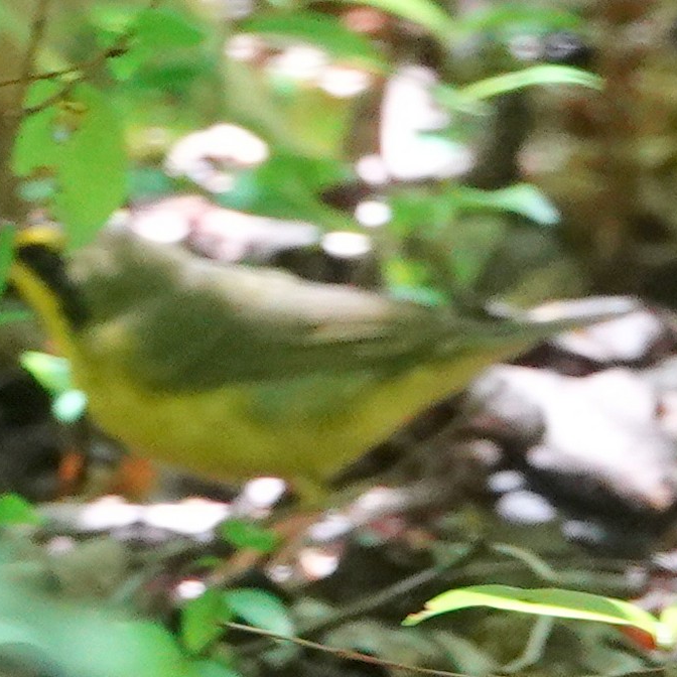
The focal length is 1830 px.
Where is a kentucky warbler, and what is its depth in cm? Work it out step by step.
Position in the image: (257, 353)
Endpoints: (49, 333), (625, 309)
Span in the image = sqrt((625 - 49)^2 + (333 - 309)^2) = 576 px
True span ≈ 11.6 cm
Distance from the camera = focal length * true span / span in the image = 1830 * 11.6 / 576 = 36.9 cm
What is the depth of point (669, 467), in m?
0.369
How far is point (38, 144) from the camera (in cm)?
25.6
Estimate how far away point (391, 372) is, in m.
0.367
